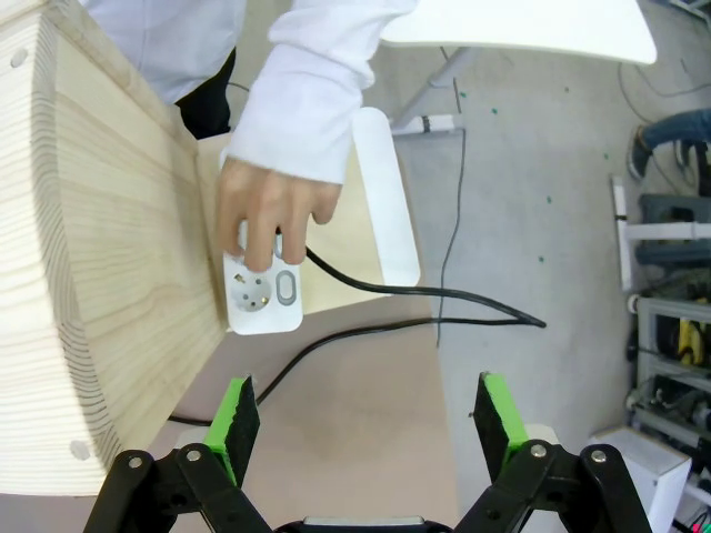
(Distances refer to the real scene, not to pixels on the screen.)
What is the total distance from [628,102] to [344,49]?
2.02m

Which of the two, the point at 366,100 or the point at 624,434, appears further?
the point at 624,434

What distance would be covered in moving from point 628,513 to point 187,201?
35.0 cm

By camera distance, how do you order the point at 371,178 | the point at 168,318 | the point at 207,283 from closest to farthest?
1. the point at 168,318
2. the point at 207,283
3. the point at 371,178

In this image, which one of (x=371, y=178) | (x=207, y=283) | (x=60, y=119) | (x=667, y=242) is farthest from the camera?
(x=667, y=242)

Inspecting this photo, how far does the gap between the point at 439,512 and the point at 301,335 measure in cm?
33.0

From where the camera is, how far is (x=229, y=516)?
7.0cm

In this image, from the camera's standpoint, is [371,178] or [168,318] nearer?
[168,318]

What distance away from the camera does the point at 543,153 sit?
4.845 feet

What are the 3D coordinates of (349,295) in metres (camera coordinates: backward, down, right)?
(-0.411, 0.021, -0.007)

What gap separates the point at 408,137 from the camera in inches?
54.52

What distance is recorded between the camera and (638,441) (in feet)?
4.74

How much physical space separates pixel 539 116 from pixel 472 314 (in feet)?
2.85

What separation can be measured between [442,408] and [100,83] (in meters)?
0.49

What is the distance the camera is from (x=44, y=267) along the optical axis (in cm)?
10.2

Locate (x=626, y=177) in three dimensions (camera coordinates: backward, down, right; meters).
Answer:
(-1.563, -0.461, 1.270)

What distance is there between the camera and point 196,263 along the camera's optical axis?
1.050 ft

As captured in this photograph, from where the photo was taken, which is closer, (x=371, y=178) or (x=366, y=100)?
(x=371, y=178)

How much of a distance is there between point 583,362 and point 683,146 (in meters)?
1.35

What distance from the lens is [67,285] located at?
0.376 feet

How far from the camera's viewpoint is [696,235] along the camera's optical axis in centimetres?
111.8

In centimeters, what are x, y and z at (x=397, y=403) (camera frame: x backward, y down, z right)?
(-48.2, 15.9, 5.1)

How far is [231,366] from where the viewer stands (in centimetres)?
44.7
